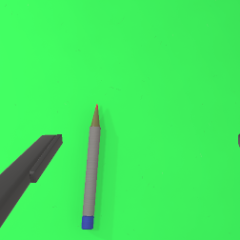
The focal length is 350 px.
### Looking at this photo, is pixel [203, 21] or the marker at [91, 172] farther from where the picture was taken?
Pixel [203, 21].

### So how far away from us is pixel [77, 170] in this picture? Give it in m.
Approximately 0.392 m.

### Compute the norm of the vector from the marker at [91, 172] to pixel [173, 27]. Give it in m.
Straight line: 0.208 m.

